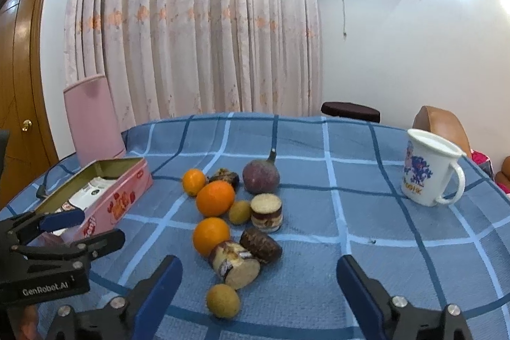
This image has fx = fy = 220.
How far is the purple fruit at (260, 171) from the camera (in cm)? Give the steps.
True size ~ 4.6 cm
Endpoints: (242, 175), (277, 169)
Size in pixels = sqrt((277 - 242)**2 + (175 - 169)**2) = 36 px
Depth = focal length * true size / size in pixels = 220 * 4.6 / 36 = 28.1 cm
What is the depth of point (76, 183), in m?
0.29
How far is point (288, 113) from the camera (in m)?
2.04
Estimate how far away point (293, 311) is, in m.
0.15
